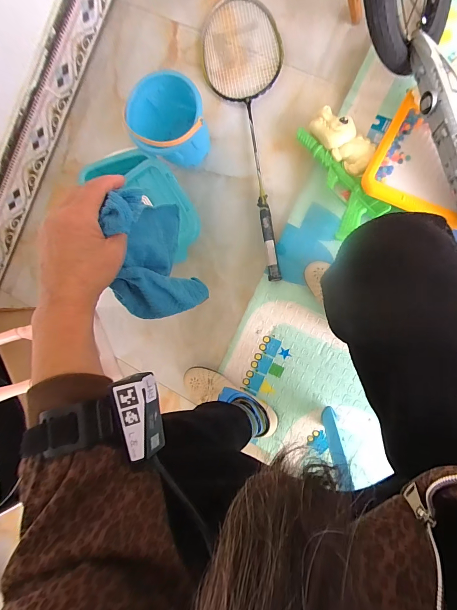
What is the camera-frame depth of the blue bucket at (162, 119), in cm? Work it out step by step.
Edges: (172, 70), (172, 164)
Real span across the line of sight ≈ 20.5 cm
Apparent span = 164 − 70 = 94 px
Focal length ≈ 310 px
Distance from the camera = focal length × real span ÷ apparent span = 310 × 20.5 ÷ 94 = 67.6 cm
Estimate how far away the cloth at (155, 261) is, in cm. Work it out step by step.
Edges: (120, 189), (168, 317)
Real span across the line of sight ≈ 17.2 cm
Apparent span = √((168 − 120)² + (317 − 189)²) = 137 px
Distance from the camera = focal length × real span ÷ apparent span = 310 × 17.2 ÷ 137 = 38.9 cm
